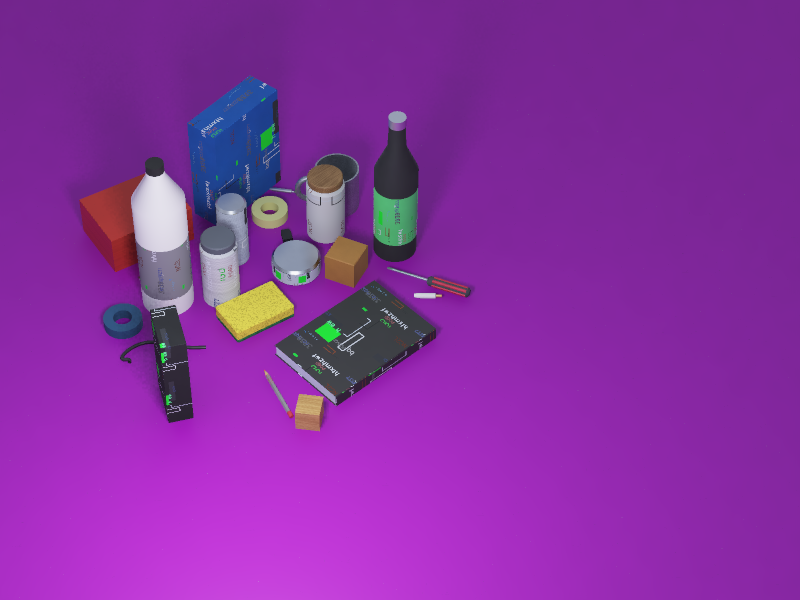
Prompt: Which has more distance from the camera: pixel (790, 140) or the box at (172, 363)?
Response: Pixel (790, 140).

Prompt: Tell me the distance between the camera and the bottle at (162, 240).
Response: 304 cm.

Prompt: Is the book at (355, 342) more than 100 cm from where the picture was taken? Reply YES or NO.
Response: YES.

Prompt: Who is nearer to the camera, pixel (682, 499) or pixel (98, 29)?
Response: Pixel (682, 499).

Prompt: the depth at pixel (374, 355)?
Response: 308 cm.

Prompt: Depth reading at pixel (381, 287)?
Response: 319 cm.

